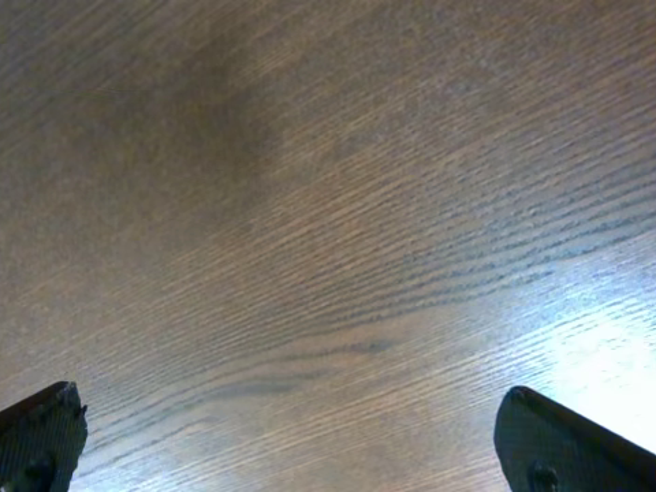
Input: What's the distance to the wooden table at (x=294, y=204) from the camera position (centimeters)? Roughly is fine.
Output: About 20 cm
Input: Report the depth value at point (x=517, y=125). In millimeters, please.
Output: About 190 mm
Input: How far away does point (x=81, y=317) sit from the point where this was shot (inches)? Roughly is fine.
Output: About 9 in
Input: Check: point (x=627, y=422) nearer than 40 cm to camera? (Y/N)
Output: Y
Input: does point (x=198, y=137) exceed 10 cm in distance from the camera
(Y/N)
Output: Y
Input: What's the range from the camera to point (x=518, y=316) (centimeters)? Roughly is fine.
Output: About 20 cm
